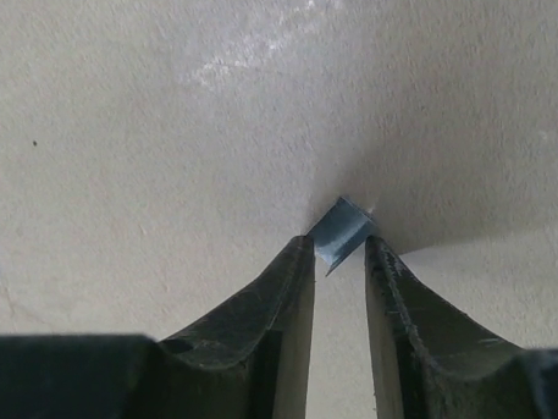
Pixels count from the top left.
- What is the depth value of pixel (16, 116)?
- About 16.5 centimeters.
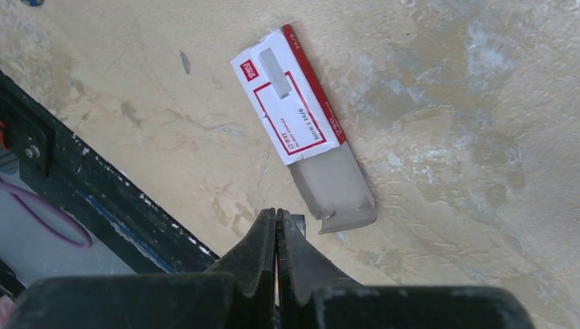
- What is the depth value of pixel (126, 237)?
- About 34.2 centimeters.
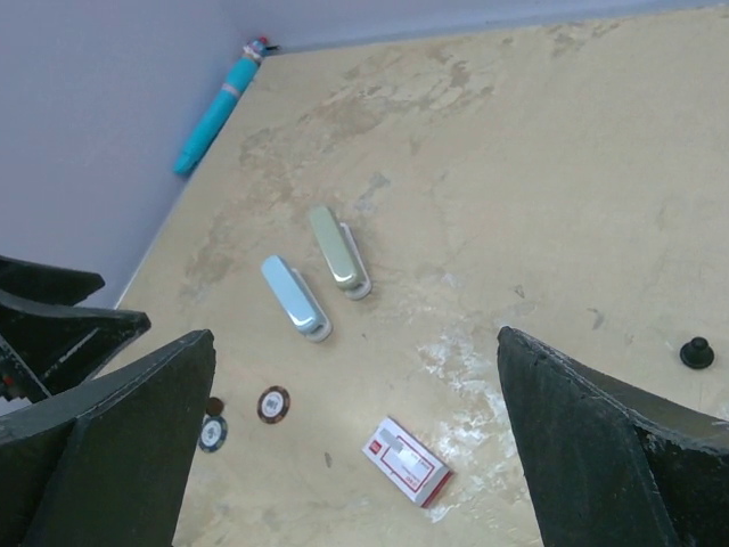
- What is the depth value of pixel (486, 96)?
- About 59.2 centimeters.
